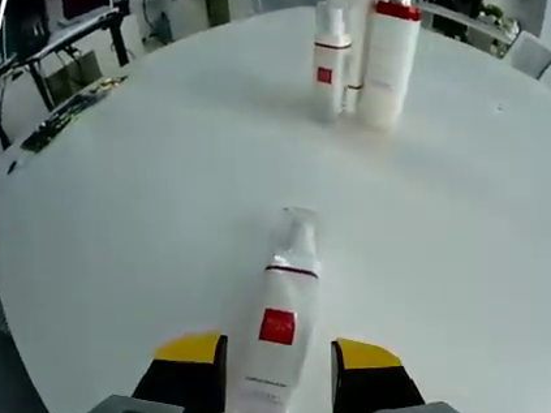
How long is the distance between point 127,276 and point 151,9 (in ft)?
14.643

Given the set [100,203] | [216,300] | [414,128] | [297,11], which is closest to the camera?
[216,300]

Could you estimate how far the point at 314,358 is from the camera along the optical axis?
0.414ft

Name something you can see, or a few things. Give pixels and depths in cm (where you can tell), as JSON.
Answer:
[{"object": "white table", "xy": [520, 226]}, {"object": "bottle", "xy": [270, 336], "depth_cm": 10.7}]

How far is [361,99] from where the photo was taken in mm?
251

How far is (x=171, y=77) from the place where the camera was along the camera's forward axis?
38.2 cm

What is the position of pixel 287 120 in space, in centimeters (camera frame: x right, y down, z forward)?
(1.2, -8.7, 27.1)

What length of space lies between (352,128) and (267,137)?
84mm

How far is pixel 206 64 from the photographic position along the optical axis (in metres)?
0.408

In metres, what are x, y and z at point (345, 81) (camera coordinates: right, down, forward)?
(0.065, -0.117, 0.233)

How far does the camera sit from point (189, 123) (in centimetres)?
27.8

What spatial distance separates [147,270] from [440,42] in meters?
0.882

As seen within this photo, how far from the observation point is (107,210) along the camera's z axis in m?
0.200

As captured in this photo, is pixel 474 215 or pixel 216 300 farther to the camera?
pixel 474 215

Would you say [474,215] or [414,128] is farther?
[414,128]

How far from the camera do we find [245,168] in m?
0.223

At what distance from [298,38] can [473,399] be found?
0.614 meters

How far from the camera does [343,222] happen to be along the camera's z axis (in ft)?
0.603
